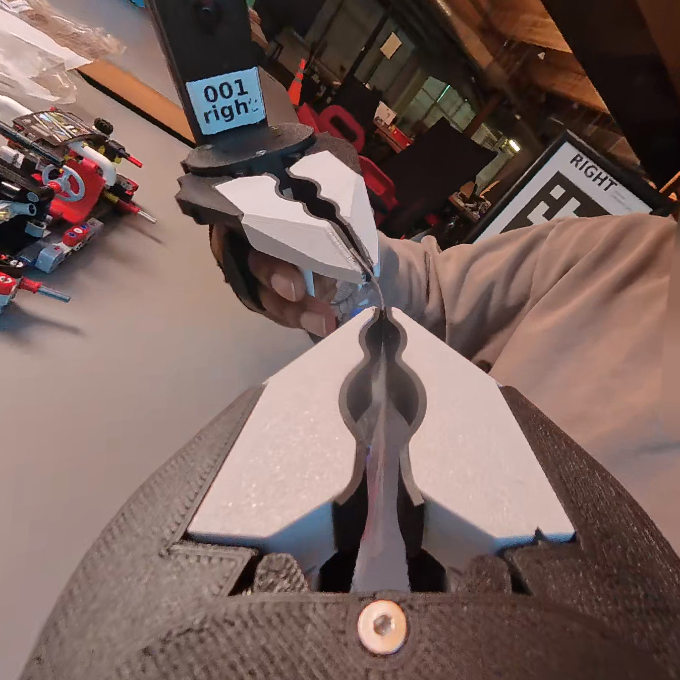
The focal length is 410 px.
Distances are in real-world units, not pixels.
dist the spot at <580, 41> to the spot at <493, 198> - 59.0 inches
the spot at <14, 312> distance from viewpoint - 10.2 inches
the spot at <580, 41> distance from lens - 139.4 inches
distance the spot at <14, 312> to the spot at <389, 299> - 11.5 inches
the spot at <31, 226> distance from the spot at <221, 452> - 11.3 inches
